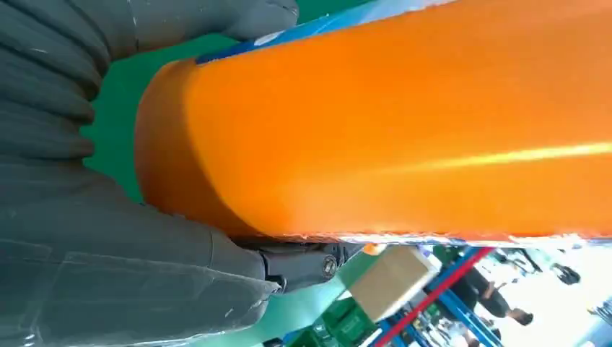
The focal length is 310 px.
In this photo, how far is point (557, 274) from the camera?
138.03 inches

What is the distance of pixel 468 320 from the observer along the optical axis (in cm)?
223.1

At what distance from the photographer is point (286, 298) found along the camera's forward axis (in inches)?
25.75

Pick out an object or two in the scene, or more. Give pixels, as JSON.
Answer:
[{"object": "orange bottle", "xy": [404, 123]}]
